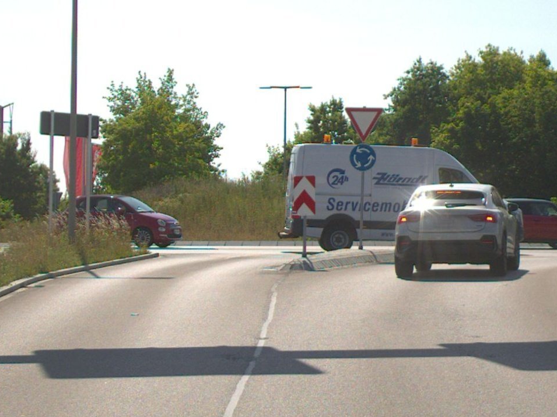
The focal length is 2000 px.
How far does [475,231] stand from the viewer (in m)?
32.2

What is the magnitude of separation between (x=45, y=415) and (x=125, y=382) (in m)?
2.23

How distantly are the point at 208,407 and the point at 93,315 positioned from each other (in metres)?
10.2

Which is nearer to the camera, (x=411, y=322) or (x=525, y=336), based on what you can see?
(x=525, y=336)

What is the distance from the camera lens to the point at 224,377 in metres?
16.3

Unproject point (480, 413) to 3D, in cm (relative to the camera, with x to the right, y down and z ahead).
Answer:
(138, 139, 1363)

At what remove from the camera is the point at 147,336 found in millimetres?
20486

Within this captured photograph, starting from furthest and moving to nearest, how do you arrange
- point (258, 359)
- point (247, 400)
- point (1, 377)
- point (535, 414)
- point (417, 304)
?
1. point (417, 304)
2. point (258, 359)
3. point (1, 377)
4. point (247, 400)
5. point (535, 414)

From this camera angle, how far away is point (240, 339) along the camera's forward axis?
2014cm

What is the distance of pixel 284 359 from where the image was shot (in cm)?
1799

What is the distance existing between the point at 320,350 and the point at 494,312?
520cm

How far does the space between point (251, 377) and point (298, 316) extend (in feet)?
23.6

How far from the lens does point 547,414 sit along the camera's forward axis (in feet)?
44.3

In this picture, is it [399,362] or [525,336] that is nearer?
[399,362]

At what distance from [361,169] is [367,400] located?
3399cm

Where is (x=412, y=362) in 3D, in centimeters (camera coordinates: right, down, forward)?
(117, 134, 1748)

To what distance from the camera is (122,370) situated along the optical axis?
17.1 meters

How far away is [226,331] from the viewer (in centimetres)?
2121

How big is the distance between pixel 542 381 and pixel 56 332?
23.6ft

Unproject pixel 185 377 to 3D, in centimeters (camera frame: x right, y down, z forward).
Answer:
(-76, 138, 1640)

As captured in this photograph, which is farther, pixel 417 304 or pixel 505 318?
pixel 417 304

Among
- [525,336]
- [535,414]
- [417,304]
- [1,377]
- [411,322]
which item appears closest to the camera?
[535,414]

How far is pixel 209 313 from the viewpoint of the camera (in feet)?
79.0
